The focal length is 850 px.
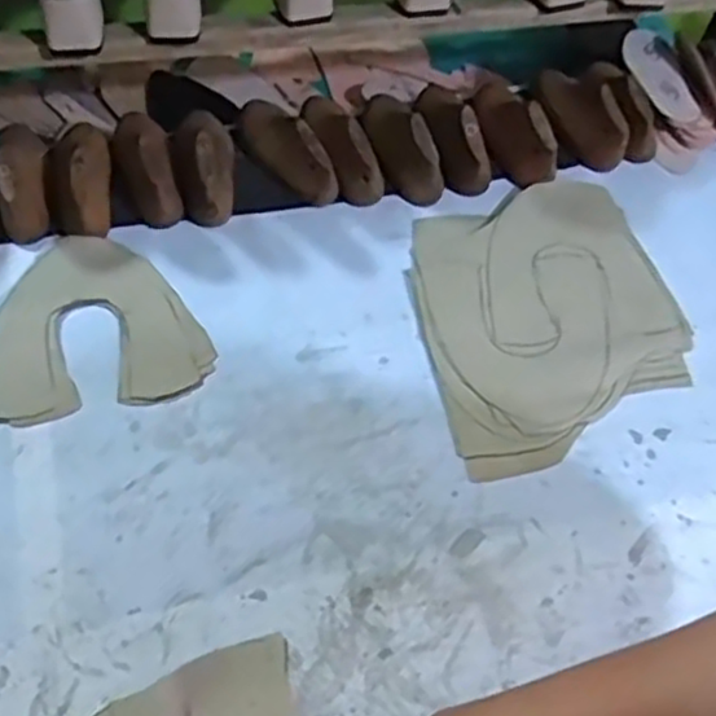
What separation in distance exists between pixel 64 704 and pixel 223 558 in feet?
0.458

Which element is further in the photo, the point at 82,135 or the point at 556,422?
the point at 82,135

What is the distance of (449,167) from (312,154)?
0.128 metres

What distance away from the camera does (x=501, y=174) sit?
84.2 cm

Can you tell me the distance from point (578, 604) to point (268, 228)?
16.25 inches

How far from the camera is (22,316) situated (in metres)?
0.695

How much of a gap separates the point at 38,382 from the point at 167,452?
122 millimetres

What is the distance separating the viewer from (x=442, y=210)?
0.802 m

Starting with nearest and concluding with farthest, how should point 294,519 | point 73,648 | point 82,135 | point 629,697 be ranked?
1. point 629,697
2. point 73,648
3. point 294,519
4. point 82,135

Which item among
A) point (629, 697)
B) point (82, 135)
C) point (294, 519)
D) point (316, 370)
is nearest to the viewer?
point (629, 697)

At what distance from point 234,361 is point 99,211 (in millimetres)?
185

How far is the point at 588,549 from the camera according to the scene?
62.2cm

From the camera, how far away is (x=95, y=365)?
67.8cm

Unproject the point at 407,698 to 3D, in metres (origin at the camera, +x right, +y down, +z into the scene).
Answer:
(0.032, 0.225, 0.554)

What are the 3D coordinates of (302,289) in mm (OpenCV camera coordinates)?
(-49, -59, 739)

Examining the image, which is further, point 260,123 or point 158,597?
point 260,123

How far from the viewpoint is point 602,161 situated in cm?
83.8

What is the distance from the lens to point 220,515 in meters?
0.615

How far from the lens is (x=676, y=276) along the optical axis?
0.768 metres

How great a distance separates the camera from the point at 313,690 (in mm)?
552

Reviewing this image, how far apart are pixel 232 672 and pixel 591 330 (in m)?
0.403

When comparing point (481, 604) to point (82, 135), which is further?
point (82, 135)

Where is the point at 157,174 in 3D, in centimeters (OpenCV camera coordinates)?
(-17.5, -15.9, 74.0)
